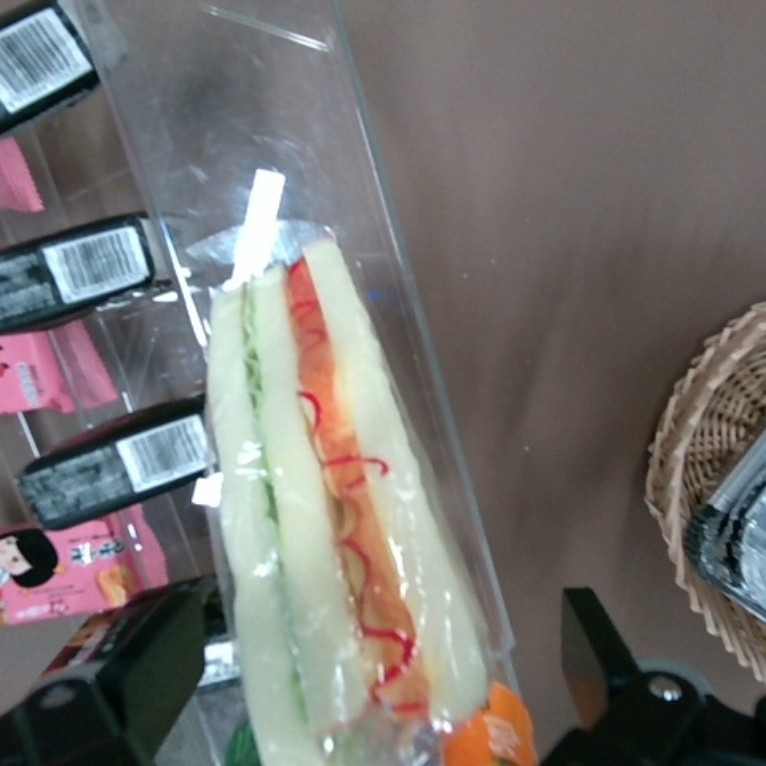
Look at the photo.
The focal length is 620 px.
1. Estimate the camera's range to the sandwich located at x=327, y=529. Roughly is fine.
About 144 mm from the camera.
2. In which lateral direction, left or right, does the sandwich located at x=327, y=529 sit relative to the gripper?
Left!
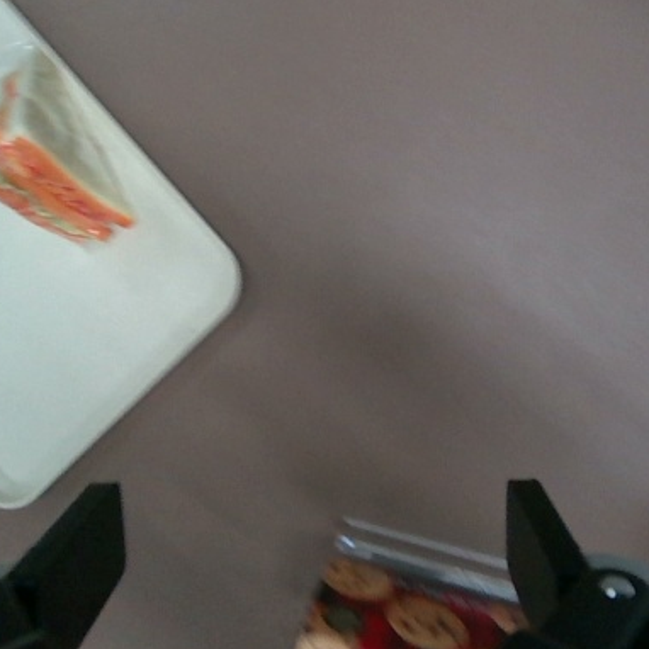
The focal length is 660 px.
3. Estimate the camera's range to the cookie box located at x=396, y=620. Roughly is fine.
About 370 mm from the camera.
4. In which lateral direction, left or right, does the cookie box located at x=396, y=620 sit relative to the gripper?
Right!
